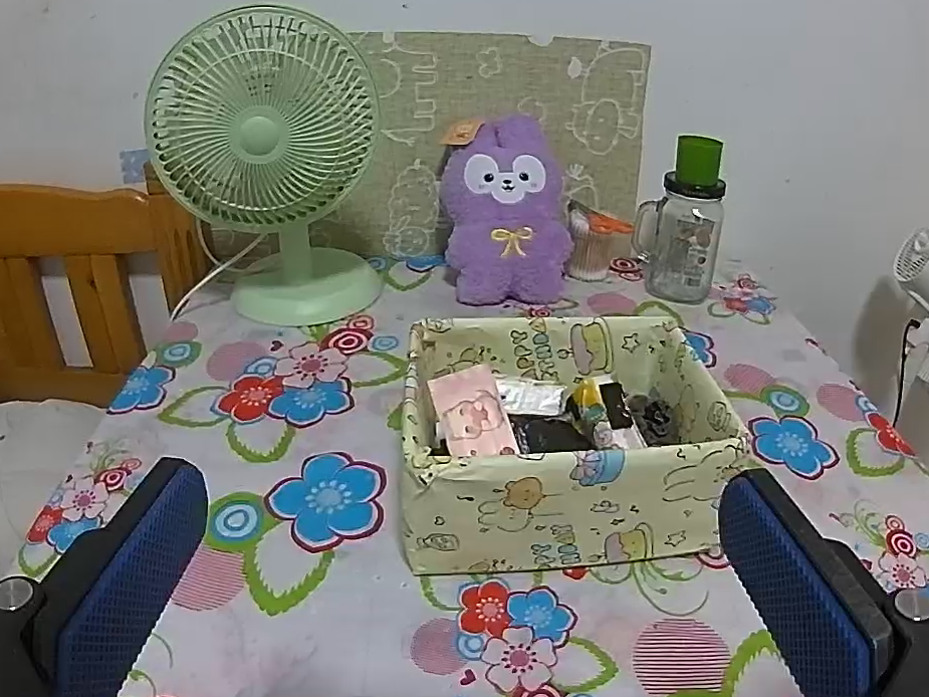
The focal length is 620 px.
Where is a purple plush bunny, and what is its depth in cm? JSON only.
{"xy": [500, 186], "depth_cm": 66.9}
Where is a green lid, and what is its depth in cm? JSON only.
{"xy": [695, 154], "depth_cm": 62.7}
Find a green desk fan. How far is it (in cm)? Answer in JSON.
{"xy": [260, 103], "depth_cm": 49.3}
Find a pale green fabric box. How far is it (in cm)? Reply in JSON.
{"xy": [561, 507], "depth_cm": 31.7}
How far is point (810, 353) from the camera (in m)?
0.581
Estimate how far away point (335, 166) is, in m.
0.543
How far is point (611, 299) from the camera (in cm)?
68.5
